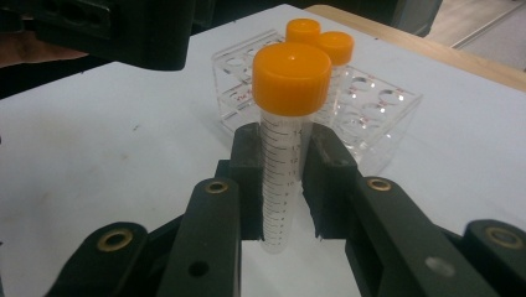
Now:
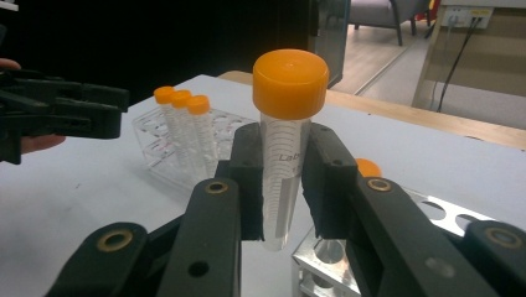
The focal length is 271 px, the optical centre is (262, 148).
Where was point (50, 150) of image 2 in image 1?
[108, 74]
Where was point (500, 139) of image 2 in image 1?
out of view
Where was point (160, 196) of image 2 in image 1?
hidden
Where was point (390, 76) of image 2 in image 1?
[490, 38]
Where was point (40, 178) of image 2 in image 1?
[95, 109]
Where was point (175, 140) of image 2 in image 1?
hidden
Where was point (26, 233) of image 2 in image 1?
[77, 178]
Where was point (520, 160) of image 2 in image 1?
out of view
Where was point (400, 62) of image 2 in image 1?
[509, 21]
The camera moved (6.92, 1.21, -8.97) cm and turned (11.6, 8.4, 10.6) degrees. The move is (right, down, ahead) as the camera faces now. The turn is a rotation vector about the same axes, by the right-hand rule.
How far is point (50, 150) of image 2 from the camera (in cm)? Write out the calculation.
In image 1: (108, 74)
Lens distortion: small
With the camera's turn undone = (108, 74) rotated by (-11.6, -8.4, -10.6) degrees = (48, 161)
Shift in y = 161 - 150 = 11 px
Pixels from centre = 161 - 148 = 13 px
Depth = (focal length · move down - pixels from centre · move ahead) / shift = (271 · 1.21 - 13 · (-8.97)) / 11 = (327.91 - (-116.61)) / 11 = 444.52 / 11 = 40.4 cm
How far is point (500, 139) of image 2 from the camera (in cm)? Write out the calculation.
In image 1: out of view, so can't triangulate
Depth ≈ 40.8 cm
